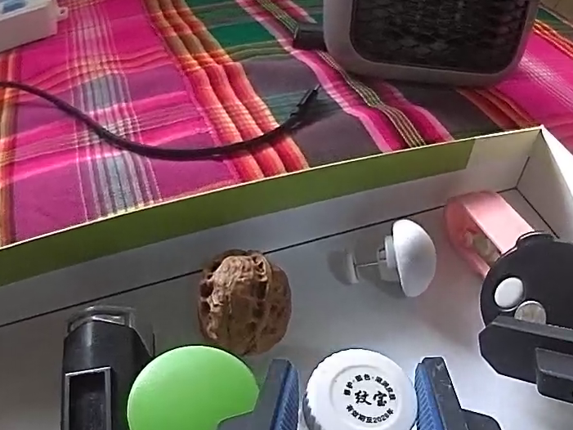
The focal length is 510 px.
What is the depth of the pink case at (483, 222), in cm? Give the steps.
Actual size ≈ 2.5 cm
Opposite edges: (457, 249), (505, 201)
Size in the image = sqrt((505 - 457)^2 + (249 - 201)^2) = 68 px
Distance = focal length * actual size / size in the image = 510 * 2.5 / 68 = 18.8 cm
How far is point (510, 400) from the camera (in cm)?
15.3
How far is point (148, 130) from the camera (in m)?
0.223
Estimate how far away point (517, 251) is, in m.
0.150
